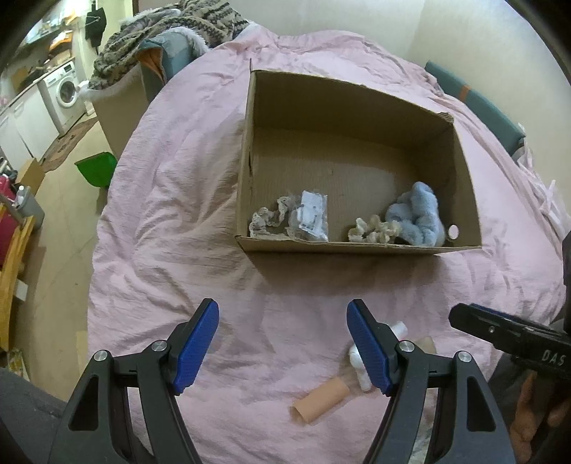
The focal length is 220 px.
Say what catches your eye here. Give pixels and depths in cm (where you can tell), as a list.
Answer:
- green dustpan (96,169)
- open cardboard box (246,150): 17.2 cm
- tan tube (319,401): 15.4 cm
- cream scrunchie (373,230): 25.6 cm

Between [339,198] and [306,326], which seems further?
[339,198]

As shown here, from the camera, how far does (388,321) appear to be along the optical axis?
0.697 ft

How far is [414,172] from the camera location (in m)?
0.299

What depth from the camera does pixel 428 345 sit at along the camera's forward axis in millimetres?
185

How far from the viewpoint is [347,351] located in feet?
0.636

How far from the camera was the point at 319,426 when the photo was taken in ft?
0.463

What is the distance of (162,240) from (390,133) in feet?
1.123

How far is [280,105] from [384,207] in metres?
0.193

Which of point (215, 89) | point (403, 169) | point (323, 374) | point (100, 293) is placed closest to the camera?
point (323, 374)

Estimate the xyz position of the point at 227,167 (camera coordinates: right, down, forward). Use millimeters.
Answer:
(-79, -107, 296)

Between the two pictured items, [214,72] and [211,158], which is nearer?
[211,158]

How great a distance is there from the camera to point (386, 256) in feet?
0.833

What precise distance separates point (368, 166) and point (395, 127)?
7.5 cm

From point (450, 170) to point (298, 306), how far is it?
0.278 m

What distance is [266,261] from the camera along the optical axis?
234 millimetres

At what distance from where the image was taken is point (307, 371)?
18.1 centimetres

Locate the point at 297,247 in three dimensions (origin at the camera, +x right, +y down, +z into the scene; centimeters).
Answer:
(1.3, 0.4, 19.1)
